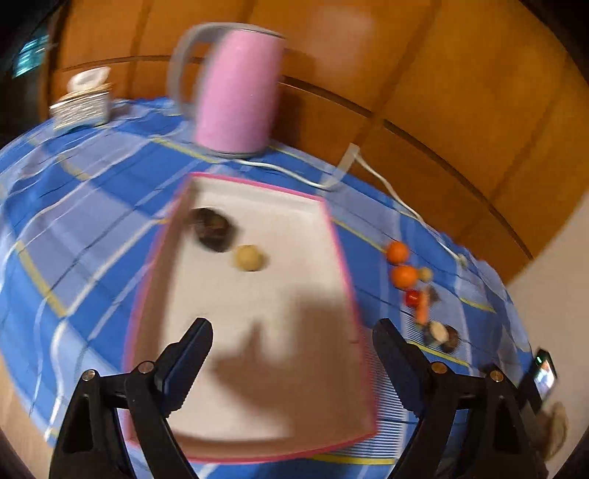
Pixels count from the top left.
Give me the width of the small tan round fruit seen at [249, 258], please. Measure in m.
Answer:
0.030m
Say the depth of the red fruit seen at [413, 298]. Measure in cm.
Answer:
28.8cm
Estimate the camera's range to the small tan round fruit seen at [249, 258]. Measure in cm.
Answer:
22.4cm
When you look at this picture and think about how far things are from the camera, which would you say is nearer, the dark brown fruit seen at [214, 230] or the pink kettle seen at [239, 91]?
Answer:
The dark brown fruit
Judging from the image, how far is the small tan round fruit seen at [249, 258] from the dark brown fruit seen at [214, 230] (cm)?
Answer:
4.6cm
